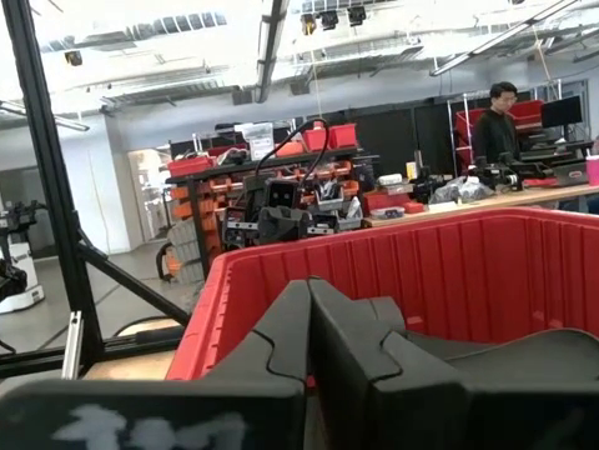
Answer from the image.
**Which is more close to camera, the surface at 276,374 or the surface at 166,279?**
The surface at 276,374.

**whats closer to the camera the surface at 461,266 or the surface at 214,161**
The surface at 461,266.

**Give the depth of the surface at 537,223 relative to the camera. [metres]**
Approx. 0.53 m.

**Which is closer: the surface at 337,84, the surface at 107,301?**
The surface at 107,301.

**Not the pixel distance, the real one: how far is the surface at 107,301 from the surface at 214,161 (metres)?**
Approx. 2.38 m.

